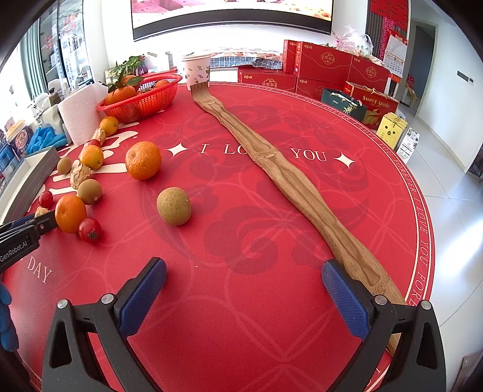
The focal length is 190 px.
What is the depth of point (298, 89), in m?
1.11
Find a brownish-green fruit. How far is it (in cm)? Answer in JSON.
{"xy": [174, 206], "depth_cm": 12.3}
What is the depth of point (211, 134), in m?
0.21
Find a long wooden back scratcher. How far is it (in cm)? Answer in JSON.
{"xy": [290, 181], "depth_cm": 15.1}
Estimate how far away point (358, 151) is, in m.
0.20
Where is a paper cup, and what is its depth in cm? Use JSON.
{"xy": [197, 72], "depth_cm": 31.3}
